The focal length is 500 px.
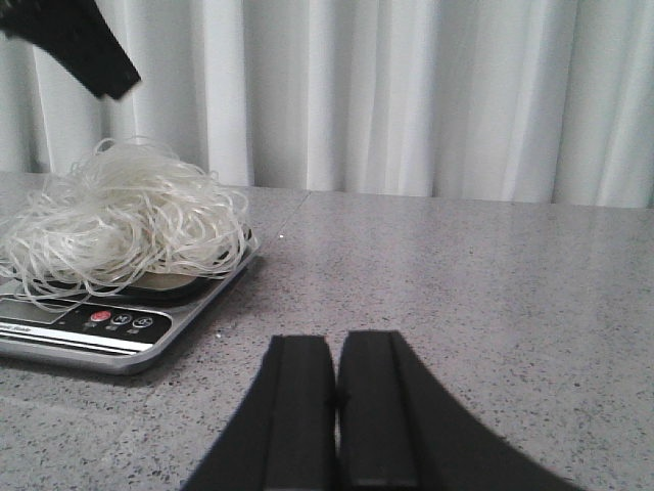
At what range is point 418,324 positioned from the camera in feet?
1.187

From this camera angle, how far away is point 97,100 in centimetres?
76.2

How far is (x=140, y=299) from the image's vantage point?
0.334m

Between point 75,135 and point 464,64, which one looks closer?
point 464,64

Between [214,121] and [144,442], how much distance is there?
1.828 ft

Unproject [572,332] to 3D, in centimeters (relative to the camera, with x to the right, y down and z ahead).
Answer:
(17.4, 6.9, 35.5)

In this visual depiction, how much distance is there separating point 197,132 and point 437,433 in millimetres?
752

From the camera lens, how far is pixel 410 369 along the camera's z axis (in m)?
0.090

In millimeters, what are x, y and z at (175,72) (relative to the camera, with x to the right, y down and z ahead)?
(-214, -233, 730)

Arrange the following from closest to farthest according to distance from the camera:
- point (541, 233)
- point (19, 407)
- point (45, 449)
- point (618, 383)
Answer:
point (45, 449) < point (19, 407) < point (618, 383) < point (541, 233)

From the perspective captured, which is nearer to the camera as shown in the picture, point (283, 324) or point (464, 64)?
point (283, 324)

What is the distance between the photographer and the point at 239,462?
6.8cm

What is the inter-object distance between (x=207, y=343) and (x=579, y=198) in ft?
1.865

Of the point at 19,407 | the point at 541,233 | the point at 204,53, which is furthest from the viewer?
the point at 204,53

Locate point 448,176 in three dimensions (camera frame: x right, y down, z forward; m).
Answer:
(0.176, -0.081, 0.714)

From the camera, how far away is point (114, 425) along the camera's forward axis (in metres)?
0.258

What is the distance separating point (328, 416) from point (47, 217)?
1.010 ft

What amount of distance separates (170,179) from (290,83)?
40.3 cm

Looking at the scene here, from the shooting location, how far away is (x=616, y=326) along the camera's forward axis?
36.6cm

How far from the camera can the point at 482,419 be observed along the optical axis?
0.267 metres

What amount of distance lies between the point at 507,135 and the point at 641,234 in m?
0.205

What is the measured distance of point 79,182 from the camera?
0.347 metres

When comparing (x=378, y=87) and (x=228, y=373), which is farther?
(x=378, y=87)
